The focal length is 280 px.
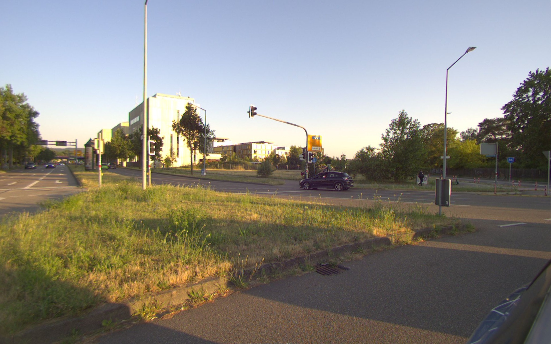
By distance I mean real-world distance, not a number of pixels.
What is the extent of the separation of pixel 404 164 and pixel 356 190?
43.2 feet

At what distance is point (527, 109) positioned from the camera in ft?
164

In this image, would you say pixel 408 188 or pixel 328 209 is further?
pixel 408 188

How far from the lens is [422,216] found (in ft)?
24.4

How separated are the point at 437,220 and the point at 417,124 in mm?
26165

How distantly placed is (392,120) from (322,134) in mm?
10569

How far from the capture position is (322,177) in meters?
21.7

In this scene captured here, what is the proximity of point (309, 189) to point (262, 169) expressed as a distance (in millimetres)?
19679

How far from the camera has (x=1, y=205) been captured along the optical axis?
1076cm

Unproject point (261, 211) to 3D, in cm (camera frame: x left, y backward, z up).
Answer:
(30, -827, -119)

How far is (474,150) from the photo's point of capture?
66238 mm

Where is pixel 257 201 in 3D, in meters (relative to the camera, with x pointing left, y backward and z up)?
(0.51, -10.29, -1.14)

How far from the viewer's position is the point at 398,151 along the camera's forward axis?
100ft

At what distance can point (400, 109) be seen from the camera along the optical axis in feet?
102

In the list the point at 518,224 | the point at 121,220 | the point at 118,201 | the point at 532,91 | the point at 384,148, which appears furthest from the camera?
the point at 532,91

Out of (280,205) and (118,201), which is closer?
(280,205)

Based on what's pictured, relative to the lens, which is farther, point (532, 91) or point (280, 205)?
point (532, 91)

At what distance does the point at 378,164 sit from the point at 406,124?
5019 millimetres

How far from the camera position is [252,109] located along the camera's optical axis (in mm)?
21492

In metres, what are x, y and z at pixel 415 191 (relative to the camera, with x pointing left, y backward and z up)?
(-9.94, -19.76, -1.54)

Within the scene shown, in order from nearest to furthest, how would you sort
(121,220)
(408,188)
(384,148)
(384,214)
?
1. (121,220)
2. (384,214)
3. (408,188)
4. (384,148)

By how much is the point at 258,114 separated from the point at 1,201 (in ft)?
51.6

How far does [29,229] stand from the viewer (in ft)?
17.5
